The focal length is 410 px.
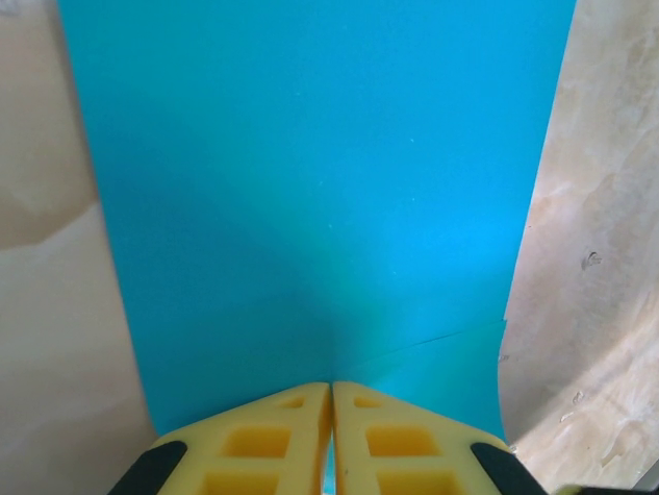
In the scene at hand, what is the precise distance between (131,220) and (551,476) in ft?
0.721

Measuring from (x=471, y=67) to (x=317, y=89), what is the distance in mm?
39

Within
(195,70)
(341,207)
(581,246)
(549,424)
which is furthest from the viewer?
(549,424)

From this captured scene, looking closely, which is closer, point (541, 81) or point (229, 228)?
point (229, 228)

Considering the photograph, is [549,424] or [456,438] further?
[549,424]

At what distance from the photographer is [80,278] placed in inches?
2.30

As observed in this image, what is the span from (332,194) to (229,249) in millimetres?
23

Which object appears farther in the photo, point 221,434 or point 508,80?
point 508,80

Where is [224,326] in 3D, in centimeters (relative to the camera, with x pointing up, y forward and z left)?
(-1.4, 7.4, 1.9)

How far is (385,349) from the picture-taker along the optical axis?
10.1 cm

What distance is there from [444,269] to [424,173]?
0.027 meters

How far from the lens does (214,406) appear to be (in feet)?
0.256

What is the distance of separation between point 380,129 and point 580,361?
0.484 feet

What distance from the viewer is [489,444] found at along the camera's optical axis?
0.209 ft

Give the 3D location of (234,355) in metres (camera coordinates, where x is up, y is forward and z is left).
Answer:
(-0.021, 0.077, 0.018)

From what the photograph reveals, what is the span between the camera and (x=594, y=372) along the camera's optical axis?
0.601ft

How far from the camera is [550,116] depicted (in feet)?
0.359

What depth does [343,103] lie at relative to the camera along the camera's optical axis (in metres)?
0.075

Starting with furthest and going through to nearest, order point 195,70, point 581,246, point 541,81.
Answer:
point 581,246 → point 541,81 → point 195,70

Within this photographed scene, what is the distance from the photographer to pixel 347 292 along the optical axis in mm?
89

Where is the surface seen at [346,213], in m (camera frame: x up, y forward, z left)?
(0.007, 0.082, -0.003)

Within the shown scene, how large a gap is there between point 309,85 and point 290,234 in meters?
0.026

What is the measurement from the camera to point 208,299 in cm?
7.1
